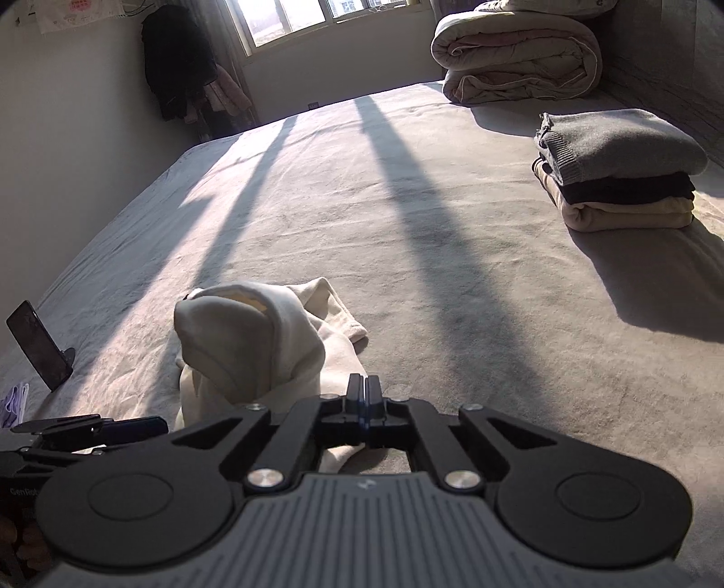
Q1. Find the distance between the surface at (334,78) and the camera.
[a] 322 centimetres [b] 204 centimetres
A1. b

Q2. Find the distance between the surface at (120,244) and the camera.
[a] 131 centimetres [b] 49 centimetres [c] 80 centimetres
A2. c

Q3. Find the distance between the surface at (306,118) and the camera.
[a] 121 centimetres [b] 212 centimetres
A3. a

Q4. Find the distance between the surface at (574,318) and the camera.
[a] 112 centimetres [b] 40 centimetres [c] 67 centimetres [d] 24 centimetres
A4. d

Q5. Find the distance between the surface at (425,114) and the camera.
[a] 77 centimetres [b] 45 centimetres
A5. a

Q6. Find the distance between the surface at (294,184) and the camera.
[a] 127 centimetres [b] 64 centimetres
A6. b

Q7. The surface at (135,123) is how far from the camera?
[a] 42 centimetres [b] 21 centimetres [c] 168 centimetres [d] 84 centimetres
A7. c

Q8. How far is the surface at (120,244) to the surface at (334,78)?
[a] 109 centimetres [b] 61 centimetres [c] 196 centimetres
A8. c

